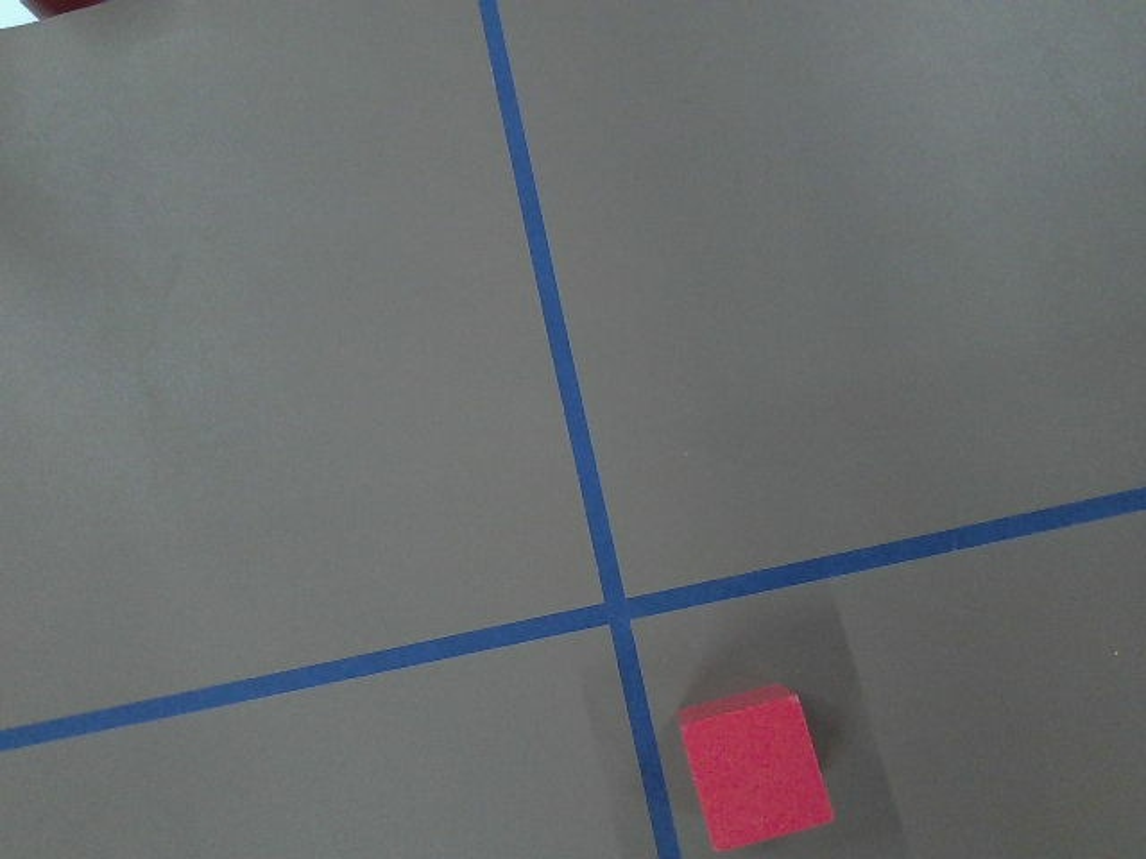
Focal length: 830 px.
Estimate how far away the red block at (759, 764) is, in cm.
32.7
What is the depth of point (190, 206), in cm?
45.4
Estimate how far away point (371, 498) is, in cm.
41.8
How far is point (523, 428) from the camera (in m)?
0.417
